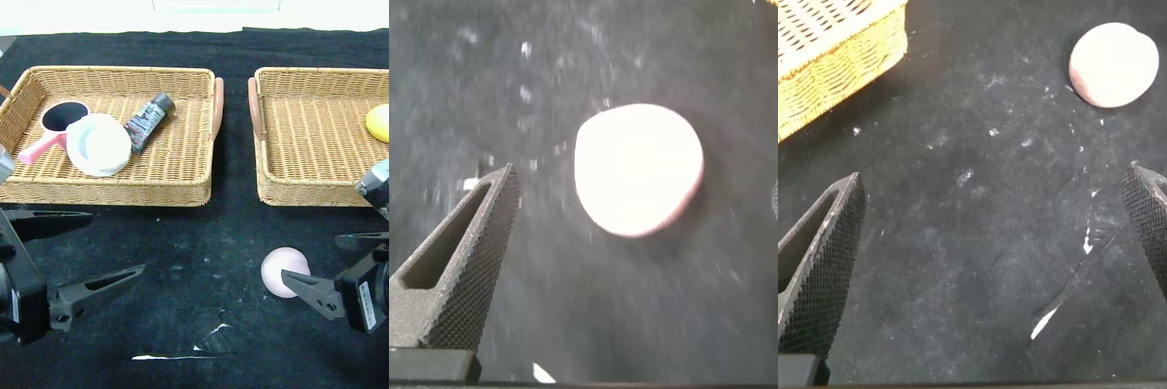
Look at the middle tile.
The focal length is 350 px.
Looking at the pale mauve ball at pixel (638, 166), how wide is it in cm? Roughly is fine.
7 centimeters
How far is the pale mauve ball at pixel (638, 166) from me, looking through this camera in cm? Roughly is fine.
17 centimeters
